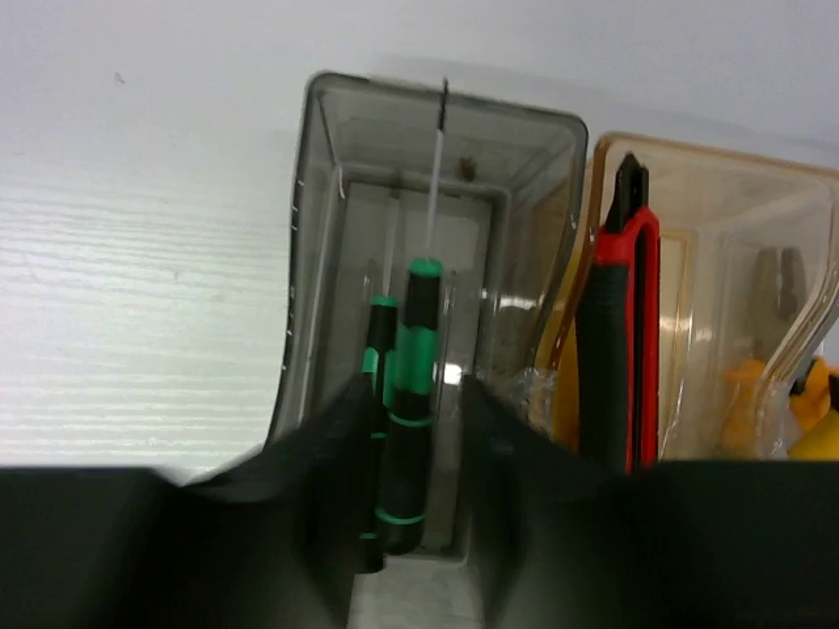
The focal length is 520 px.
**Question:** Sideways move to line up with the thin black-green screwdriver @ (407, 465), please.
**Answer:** Left by 0.1 in.

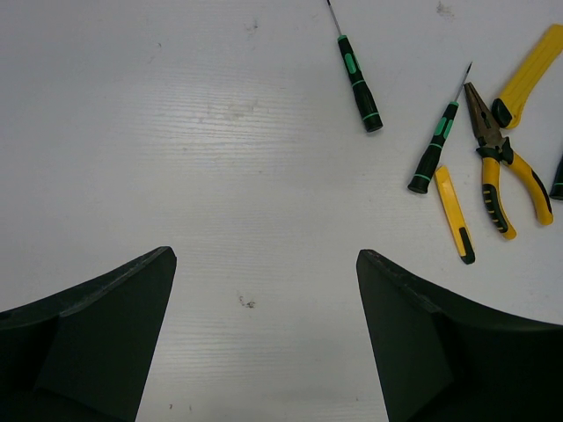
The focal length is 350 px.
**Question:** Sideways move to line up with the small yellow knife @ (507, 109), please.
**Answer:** Right by 9.1 in.

